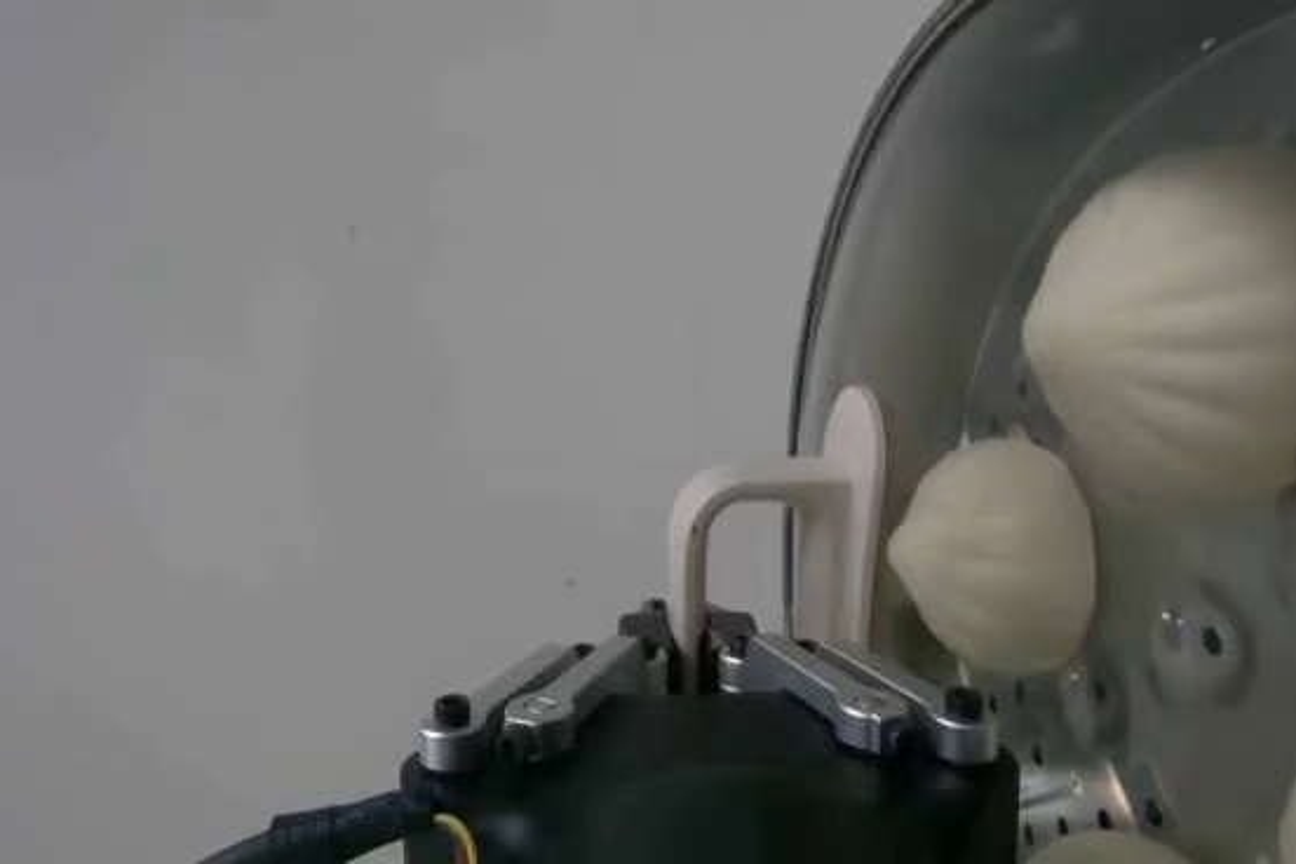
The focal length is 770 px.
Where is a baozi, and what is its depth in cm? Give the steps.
Position in the image: (994, 543)
Edges: (945, 456), (1061, 660)
Size in pixels = √((1061 − 945)² + (660 − 456)²) = 235 px
True size ≈ 7.2 cm
Depth = focal length × true size / size in pixels = 770 × 7.2 / 235 = 23.6 cm
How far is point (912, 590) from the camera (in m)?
0.256
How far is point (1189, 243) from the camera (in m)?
0.154
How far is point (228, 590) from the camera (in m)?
0.510
